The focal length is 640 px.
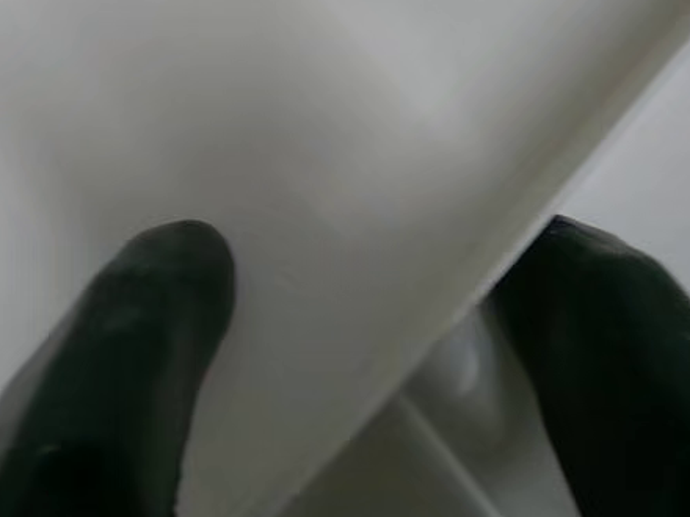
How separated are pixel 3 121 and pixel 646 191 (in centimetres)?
11.4

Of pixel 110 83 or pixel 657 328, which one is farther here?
pixel 110 83

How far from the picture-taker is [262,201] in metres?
0.111

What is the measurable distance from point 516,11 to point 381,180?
40mm

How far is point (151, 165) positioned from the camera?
112 mm

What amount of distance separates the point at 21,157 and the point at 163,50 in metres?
0.033

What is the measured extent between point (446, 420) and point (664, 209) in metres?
0.049

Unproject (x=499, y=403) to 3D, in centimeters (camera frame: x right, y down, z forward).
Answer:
(2.2, 2.1, 9.6)

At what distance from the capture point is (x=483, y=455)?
94mm

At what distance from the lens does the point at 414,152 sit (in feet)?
0.363

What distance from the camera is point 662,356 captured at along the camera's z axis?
0.065 m

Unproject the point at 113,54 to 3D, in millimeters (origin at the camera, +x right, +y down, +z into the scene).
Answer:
(-43, -38, 115)

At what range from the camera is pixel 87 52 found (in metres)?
0.116

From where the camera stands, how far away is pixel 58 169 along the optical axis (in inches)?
4.44

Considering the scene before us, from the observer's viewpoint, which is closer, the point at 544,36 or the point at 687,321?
the point at 687,321

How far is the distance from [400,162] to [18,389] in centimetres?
7.0

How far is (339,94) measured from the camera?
113 mm

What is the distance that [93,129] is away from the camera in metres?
0.114

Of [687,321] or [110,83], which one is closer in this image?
[687,321]

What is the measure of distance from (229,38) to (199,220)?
0.115 ft

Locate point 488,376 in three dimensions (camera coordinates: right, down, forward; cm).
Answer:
(2.1, 1.7, 9.7)
